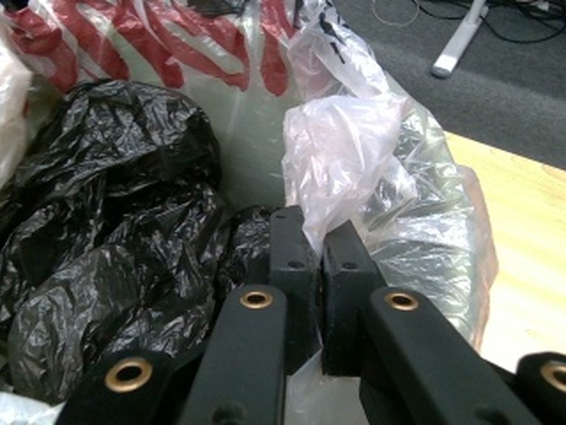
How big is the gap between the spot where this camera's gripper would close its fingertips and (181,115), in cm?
9.8

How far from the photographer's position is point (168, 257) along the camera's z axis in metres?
0.171

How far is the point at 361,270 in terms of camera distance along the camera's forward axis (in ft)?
0.256

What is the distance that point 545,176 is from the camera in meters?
0.366

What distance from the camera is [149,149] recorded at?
0.170 metres

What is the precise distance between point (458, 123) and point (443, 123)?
50 millimetres

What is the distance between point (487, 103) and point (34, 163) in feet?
4.694

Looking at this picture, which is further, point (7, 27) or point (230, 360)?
point (7, 27)

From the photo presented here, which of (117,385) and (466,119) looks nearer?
(117,385)

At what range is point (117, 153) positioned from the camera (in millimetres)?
167

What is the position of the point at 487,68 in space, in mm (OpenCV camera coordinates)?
(737, -521, 1398)

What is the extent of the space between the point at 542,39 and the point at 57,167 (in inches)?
71.54

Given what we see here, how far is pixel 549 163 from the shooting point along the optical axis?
1157mm

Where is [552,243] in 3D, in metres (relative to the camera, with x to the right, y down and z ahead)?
(0.228, 0.026, 0.328)

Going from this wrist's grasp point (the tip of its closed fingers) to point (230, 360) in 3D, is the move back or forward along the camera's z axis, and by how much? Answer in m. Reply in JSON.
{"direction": "back", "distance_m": 0.057}

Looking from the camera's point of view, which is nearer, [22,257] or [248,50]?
[22,257]

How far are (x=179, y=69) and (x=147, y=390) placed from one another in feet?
0.572

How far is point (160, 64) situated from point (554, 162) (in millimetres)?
1304

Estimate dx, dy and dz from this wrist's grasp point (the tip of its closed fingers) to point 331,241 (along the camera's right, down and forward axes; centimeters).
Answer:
(0.5, -0.2, -2.3)

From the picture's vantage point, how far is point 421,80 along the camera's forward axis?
1370 millimetres

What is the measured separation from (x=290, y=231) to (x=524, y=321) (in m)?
0.281

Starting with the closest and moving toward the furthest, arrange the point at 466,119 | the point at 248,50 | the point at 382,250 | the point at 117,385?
the point at 117,385 → the point at 382,250 → the point at 248,50 → the point at 466,119

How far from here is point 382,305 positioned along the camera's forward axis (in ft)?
0.228

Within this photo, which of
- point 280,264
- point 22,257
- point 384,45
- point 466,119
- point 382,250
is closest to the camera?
point 280,264

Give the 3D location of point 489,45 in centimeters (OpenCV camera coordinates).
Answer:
(78.1, -63.4, 146.8)

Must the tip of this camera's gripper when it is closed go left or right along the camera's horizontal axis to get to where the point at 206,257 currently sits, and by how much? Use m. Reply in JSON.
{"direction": "left", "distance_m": 0.042}

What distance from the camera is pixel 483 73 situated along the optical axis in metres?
1.383
